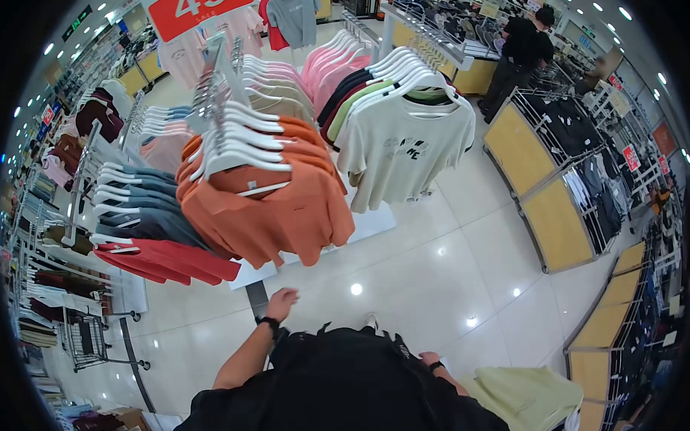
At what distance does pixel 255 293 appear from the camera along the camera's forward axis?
4.943ft

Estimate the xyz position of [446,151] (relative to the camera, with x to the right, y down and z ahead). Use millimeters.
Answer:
(355, -229, 738)

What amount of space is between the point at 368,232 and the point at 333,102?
111.3 centimetres

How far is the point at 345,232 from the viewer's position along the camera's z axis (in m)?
0.818

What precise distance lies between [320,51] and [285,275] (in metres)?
1.405

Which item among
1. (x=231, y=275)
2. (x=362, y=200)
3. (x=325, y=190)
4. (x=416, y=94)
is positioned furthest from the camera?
(x=362, y=200)

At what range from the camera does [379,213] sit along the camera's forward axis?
1604mm

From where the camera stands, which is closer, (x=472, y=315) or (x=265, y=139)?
(x=265, y=139)

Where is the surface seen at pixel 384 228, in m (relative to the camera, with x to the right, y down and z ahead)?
(0.292, 0.095, 1.706)

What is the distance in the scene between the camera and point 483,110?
7.158 feet

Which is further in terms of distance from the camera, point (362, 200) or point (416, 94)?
point (362, 200)

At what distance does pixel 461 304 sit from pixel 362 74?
5.434 feet

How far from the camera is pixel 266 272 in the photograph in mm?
1513

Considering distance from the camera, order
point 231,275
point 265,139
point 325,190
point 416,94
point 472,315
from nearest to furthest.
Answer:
point 265,139
point 325,190
point 416,94
point 231,275
point 472,315

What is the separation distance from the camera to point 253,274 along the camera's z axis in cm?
151.0

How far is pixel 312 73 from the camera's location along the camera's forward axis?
919 mm

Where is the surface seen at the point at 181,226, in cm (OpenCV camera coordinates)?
(-46.9, 2.6, 53.9)

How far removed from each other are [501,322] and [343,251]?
4.609ft

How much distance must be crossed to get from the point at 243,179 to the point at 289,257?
3.869 ft

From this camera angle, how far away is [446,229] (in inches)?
67.17

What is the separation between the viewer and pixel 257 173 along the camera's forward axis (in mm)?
457

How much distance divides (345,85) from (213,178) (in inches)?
17.39

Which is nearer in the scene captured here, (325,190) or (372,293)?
(325,190)
